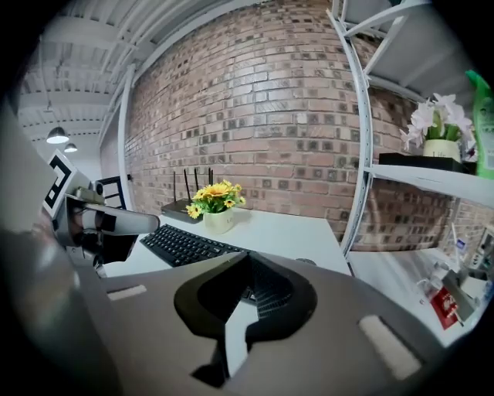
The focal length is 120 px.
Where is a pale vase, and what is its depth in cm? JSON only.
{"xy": [218, 222], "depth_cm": 38.9}
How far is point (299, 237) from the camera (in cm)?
37.2
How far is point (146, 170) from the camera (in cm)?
96.7
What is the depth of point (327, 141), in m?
0.410
